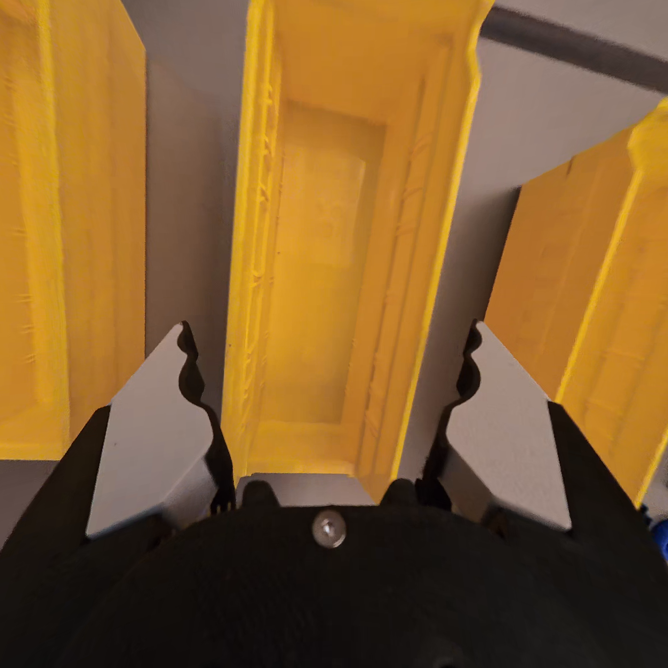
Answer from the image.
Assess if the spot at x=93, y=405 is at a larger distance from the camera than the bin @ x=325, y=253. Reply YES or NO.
NO
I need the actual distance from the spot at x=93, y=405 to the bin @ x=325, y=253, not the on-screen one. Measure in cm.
Just about 18.6 centimeters.
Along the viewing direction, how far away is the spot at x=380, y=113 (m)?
I'd estimate 0.210 meters.
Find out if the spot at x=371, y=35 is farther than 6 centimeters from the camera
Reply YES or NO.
YES
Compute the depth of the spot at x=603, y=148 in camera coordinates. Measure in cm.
Roughly 17.7 centimeters.
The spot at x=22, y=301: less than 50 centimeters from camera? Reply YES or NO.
YES
